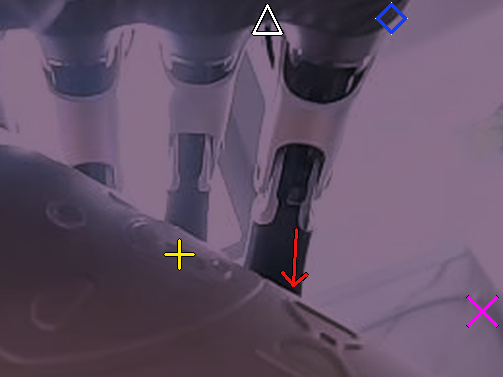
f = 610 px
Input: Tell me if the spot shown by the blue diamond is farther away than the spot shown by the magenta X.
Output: No.
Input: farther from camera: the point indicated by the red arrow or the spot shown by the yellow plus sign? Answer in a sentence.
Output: It's the point indicated by the red arrow.
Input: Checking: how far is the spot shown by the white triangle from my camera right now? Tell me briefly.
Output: 9.2 cm.
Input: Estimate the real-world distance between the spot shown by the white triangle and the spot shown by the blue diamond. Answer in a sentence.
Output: It's about 2.2 cm.
